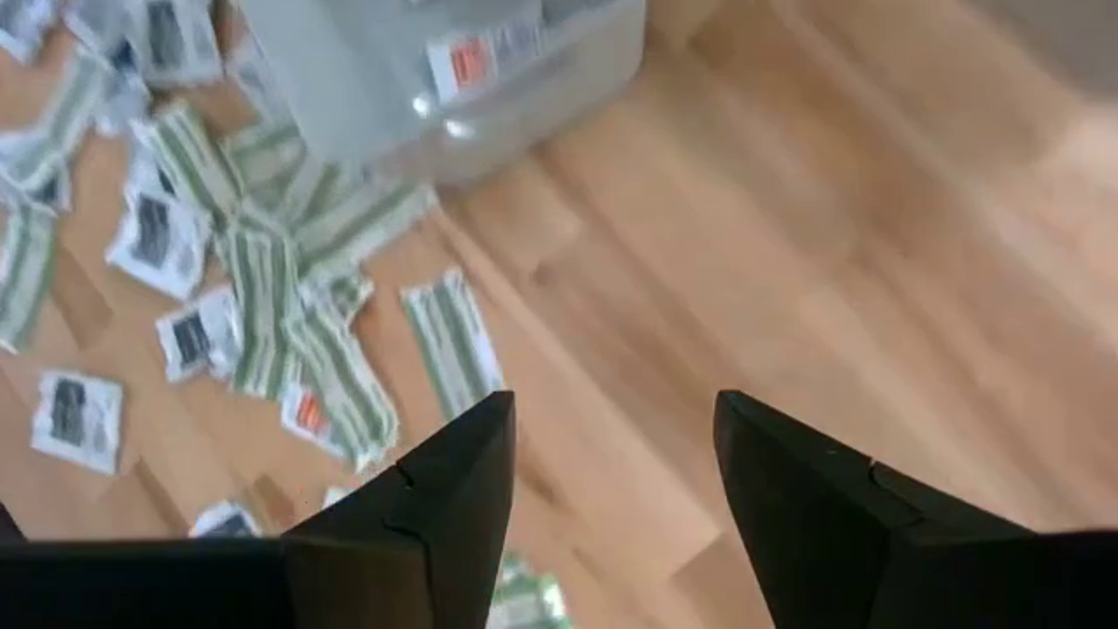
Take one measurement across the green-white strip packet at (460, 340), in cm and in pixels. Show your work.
Actual size ≈ 3.4 cm
Edges: (423, 355), (487, 331)
Size in the image = sqrt((487 - 423)^2 + (355 - 331)^2) = 68 px
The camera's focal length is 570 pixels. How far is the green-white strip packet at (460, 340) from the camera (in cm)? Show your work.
Depth = focal length * actual size / size in the image = 570 * 3.4 / 68 = 28.5 cm
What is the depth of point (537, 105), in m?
0.222
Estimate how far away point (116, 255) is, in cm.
31.2
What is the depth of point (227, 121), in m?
0.299
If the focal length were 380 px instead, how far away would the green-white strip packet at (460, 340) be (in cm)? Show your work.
Depth = focal length * actual size / size in the image = 380 * 3.4 / 68 = 19.0 cm
